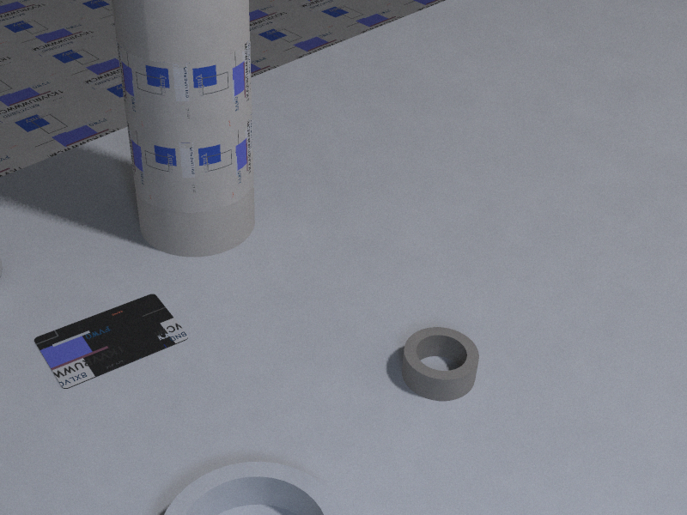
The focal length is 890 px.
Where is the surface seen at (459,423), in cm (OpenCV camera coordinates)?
(7.0, 10.0, 53.5)

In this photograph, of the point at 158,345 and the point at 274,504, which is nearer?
the point at 274,504

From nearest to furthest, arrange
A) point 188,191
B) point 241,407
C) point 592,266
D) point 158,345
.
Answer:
point 241,407 < point 158,345 < point 188,191 < point 592,266

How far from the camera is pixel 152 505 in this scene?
0.481 m

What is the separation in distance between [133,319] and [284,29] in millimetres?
2183

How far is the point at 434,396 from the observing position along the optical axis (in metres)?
0.548

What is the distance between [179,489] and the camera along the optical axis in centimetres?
49.0

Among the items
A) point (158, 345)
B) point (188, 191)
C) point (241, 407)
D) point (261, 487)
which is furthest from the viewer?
point (188, 191)

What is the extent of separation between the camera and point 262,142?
2.575 ft

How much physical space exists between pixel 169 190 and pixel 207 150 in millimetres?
42

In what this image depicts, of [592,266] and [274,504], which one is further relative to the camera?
[592,266]

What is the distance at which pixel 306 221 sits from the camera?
2.272 feet

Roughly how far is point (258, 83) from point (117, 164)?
189 mm

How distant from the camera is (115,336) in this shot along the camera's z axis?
58.2 cm

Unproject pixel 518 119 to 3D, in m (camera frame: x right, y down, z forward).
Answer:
(0.165, -0.130, 0.835)

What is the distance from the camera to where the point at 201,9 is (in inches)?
21.23

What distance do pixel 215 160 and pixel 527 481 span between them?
29.2cm

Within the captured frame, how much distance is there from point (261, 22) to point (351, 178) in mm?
2063

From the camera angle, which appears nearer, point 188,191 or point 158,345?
point 158,345

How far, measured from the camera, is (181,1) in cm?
53.2

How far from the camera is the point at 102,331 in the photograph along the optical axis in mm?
585

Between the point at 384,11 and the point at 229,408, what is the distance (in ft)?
7.946

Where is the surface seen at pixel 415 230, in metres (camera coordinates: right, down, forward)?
(0.056, -0.021, 0.689)
